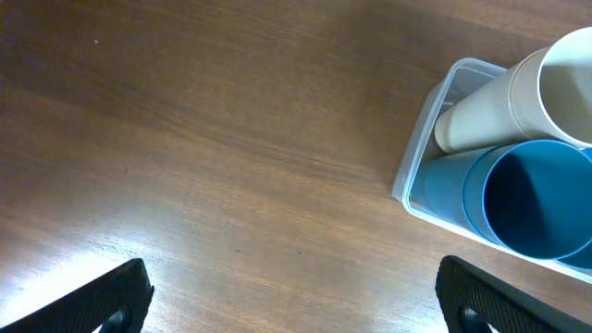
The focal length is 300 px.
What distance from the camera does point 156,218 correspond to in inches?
17.71

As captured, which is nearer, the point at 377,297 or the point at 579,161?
the point at 579,161

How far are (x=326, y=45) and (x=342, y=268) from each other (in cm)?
32.4

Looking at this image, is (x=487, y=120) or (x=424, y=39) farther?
(x=424, y=39)

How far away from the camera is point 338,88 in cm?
43.5

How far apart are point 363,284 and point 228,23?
0.432 metres

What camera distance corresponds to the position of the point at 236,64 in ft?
1.459

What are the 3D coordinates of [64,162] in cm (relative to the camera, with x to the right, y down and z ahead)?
(-35.9, -0.7, 46.0)

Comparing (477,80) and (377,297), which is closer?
(477,80)

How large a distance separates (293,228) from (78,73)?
0.408 meters

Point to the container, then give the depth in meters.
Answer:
[413, 162], 0.332 meters

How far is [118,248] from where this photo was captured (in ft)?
1.487

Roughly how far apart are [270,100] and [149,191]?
228mm

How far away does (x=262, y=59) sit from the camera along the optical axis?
1.452 feet

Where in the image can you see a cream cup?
[500,105]

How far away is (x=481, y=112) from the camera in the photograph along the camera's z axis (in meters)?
0.287

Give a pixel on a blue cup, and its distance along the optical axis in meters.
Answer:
[531, 200], 0.280 meters

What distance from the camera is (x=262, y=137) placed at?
44.1 centimetres

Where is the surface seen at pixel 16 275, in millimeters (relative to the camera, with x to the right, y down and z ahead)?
(-436, 168, 463)

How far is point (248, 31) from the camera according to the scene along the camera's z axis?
444 mm
